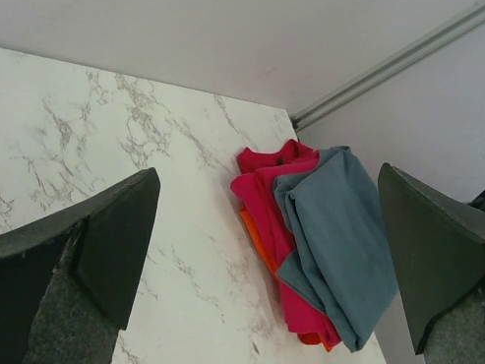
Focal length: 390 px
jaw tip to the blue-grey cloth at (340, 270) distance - 33 cm.
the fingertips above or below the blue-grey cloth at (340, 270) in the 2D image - Above.
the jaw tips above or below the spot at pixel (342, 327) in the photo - Above.
